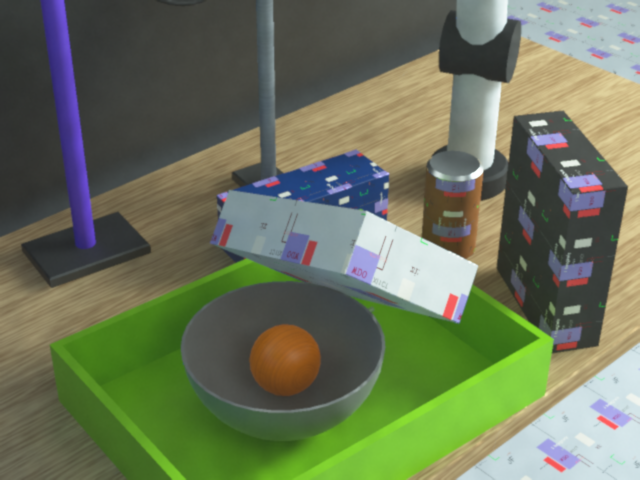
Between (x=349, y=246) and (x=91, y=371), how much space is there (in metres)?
0.34

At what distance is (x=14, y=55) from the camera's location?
135.5cm

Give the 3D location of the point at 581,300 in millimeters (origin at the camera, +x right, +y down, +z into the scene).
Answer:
(274, 64, 1201)

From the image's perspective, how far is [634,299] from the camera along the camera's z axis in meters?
1.31

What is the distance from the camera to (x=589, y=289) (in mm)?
1194

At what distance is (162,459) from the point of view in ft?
3.29

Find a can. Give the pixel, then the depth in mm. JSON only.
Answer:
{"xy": [452, 202], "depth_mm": 1318}

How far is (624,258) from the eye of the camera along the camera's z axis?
1382 mm

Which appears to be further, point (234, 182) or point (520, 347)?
point (234, 182)

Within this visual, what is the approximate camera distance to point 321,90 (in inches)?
69.11

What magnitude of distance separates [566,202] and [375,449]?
317 millimetres

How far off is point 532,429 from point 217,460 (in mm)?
1413

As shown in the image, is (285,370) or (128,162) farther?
(128,162)

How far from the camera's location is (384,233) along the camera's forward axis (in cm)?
100.7

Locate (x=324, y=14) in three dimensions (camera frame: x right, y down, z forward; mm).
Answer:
(7, -333, 1688)

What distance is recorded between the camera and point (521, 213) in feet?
4.13

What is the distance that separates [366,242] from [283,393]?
0.740 ft

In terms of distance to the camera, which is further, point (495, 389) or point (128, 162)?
point (128, 162)
